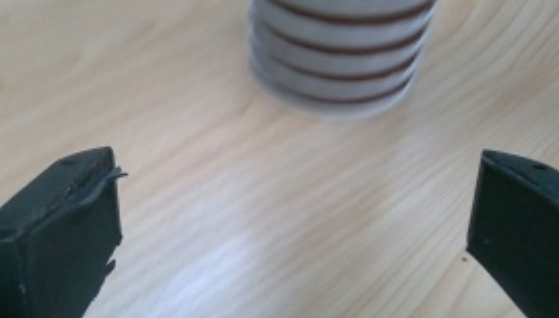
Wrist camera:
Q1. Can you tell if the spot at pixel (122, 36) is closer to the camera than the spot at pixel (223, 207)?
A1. No

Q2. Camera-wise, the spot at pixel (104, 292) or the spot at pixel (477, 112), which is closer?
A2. The spot at pixel (104, 292)

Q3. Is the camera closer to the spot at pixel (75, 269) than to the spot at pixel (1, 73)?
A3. Yes

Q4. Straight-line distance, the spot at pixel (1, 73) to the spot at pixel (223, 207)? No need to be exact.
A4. 6 in

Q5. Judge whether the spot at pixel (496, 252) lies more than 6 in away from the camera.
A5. No

